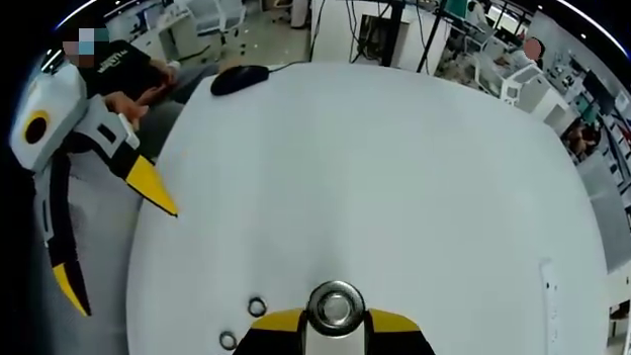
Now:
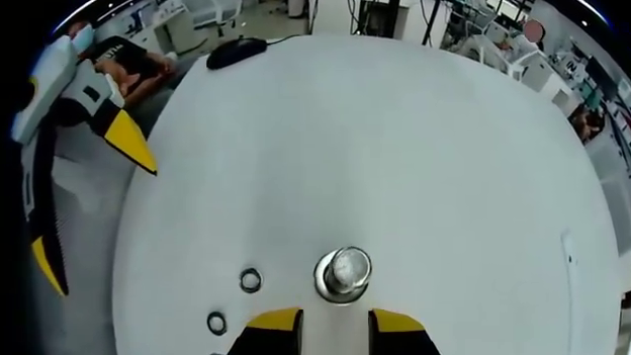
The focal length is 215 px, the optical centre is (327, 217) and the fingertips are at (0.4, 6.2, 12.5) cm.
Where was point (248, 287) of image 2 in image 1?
[255, 312]
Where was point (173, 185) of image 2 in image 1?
[184, 216]
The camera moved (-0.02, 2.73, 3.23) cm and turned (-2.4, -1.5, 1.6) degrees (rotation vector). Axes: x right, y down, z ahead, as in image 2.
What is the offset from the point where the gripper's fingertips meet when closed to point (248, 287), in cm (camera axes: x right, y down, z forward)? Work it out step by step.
Same point in image 1: (255, 312)
Lens distortion: too large to triangulate
Depth ≈ 14.5 cm
Right of the camera ≈ -5.8 cm
Down from the camera ≈ 5.2 cm
Offset = (right, down, depth) - fingertips = (-5.8, 5.2, 14.5) - (0.4, 6.2, 12.5) = (-6.2, -1.0, 2.0) cm
Between the fingers? no
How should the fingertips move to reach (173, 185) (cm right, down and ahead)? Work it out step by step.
Same point in image 1: (184, 216)
Lens distortion: too large to triangulate
Depth ≈ 17.7 cm
Right of the camera ≈ -15.8 cm
Down from the camera ≈ -3.2 cm
Offset = (right, down, depth) - fingertips = (-15.8, -3.2, 17.7) - (0.4, 6.2, 12.5) = (-16.2, -9.4, 5.2) cm
Between the fingers? no
